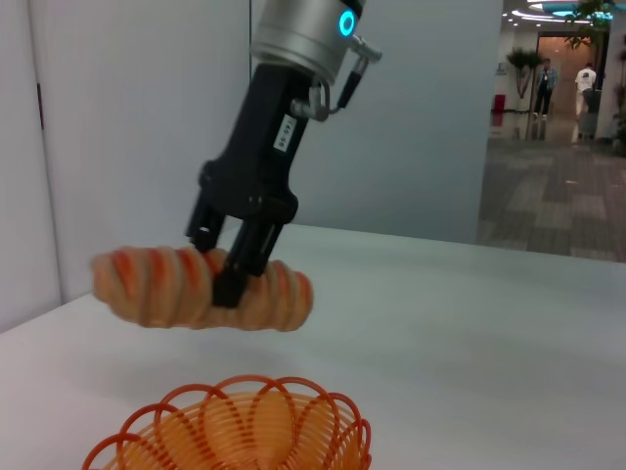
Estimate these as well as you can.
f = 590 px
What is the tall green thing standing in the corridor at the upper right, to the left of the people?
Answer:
A plant
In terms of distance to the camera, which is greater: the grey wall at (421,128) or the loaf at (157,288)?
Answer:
grey wall
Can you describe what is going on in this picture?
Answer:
A robot arm is gripping a long, ridged, bread-like item above a white table, with an orange woven basket below and an office-like corridor in the background.
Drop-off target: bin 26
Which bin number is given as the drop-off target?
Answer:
The drop-off target is bin 26.
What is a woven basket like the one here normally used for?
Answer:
Holding food or small items
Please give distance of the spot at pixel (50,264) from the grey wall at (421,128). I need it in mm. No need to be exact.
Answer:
566
